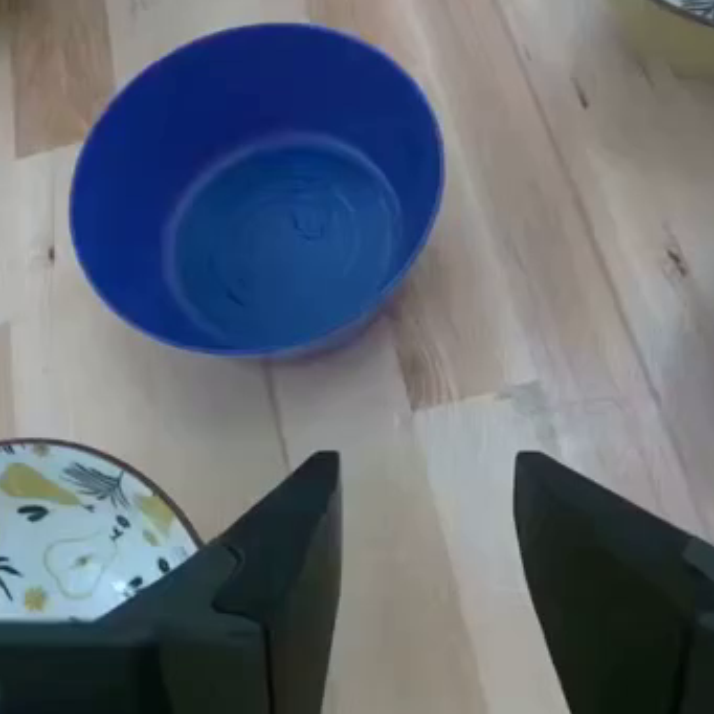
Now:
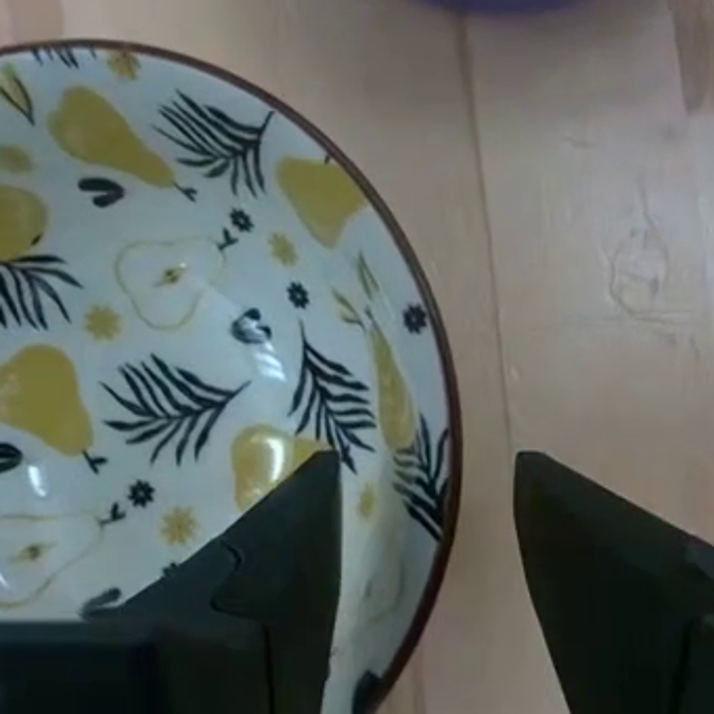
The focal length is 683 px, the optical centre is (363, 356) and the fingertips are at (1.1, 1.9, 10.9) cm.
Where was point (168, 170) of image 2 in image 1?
[75, 497]
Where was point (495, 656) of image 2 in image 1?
out of view
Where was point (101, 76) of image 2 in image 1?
[28, 457]
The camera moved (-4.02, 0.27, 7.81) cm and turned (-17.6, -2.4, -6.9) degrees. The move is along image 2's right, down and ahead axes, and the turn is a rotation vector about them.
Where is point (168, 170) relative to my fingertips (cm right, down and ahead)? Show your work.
In image 1: (75, 497)
Lens distortion: small
Without the rotation = (75, 497) rotated by (17.6, 2.4, 6.9) degrees = (108, 252)
Disparity in y = 252 - 170 = 82 px
Pixels from centre = 252 - 356 = -104 px
Depth = (focal length * move down - pixels from centre * move ahead) / disparity = (683 * 0.27 - (-104) * 7.81) / 82 = (184.41 - (-812.24)) / 82 = 996.65 / 82 = 12.2 cm
Right of the camera = (x - centre x) * depth / focal length = (168 - 363) * 12.2 / 683 = -3.5 cm
Down from the camera = (y - centre y) * depth / focal length = (170 - 356) * 12.2 / 683 = -3.3 cm
From the fingertips = (right, down, depth) - fingertips = (-3.5, -3.3, 12.2) - (1.1, 1.9, 10.9) = (-4.6, -5.2, 1.3) cm
Between the fingers? no
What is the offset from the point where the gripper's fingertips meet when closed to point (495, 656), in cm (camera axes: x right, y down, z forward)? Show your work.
In image 1: out of view, so can't triangulate
Depth ~ 13.9 cm
Right of the camera = (x - centre x) * depth / focal length = (495 - 363) * 13.9 / 683 = 2.7 cm
Down from the camera = (y - centre y) * depth / focal length = (656 - 356) * 13.9 / 683 = 6.1 cm
From the fingertips = (right, down, depth) - fingertips = (2.7, 6.1, 13.9) - (1.1, 1.9, 10.9) = (1.6, 4.2, 3.0) cm
Between the fingers? no
